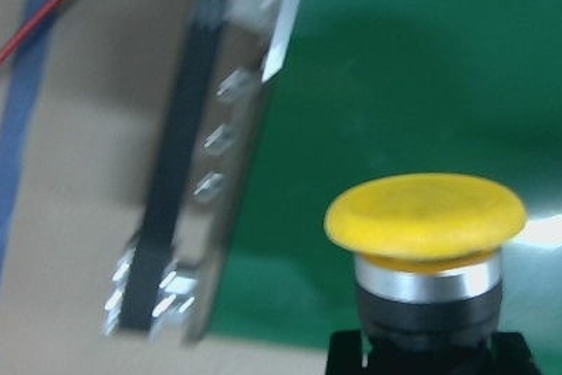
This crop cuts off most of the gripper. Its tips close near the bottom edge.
finger-to-yellow button at x=426, y=220 gap (cm):
5
